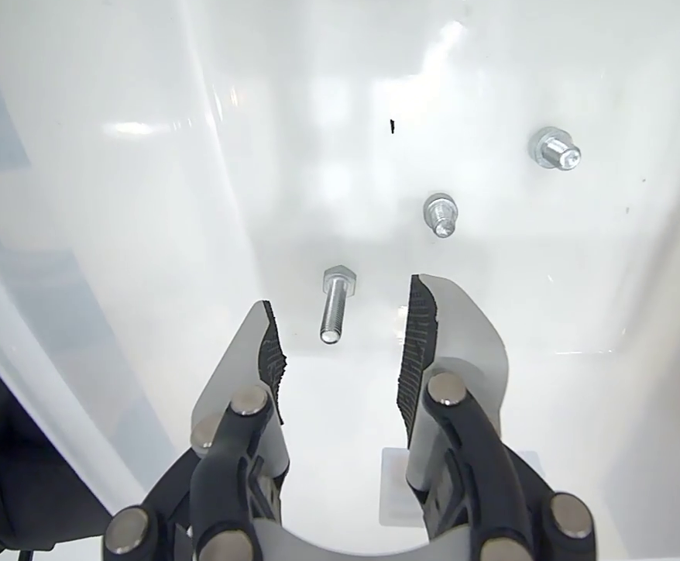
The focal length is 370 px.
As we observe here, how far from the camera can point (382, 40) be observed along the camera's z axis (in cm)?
12.1

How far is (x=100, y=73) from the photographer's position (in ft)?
0.454

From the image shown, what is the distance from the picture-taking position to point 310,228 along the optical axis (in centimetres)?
15.8

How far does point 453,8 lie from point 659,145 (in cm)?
8.6

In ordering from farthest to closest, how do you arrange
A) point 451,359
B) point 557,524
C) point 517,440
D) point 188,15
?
point 517,440 > point 188,15 > point 451,359 > point 557,524

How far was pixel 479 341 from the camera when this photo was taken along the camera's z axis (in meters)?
0.094

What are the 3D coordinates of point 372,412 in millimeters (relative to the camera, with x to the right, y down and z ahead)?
(16, 77, 210)

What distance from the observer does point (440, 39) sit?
0.389 ft

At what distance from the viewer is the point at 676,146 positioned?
121 mm

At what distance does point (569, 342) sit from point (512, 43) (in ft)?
0.422

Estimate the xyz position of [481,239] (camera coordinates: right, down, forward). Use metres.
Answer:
(0.056, -0.016, 0.149)

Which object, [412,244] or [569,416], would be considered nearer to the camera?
[412,244]

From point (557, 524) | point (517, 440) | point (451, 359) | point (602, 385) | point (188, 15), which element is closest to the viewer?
point (557, 524)

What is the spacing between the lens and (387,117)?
132mm

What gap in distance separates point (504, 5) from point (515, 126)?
3.6 cm

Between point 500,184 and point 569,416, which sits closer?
point 500,184

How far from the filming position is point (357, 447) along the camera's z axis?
22.8 centimetres

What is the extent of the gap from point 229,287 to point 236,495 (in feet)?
0.406

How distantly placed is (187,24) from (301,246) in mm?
83

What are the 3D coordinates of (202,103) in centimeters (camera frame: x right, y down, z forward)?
(-4.9, -6.2, 13.9)

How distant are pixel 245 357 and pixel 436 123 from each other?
100 millimetres

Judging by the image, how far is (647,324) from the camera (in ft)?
0.513

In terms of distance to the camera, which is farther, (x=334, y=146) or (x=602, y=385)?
(x=602, y=385)
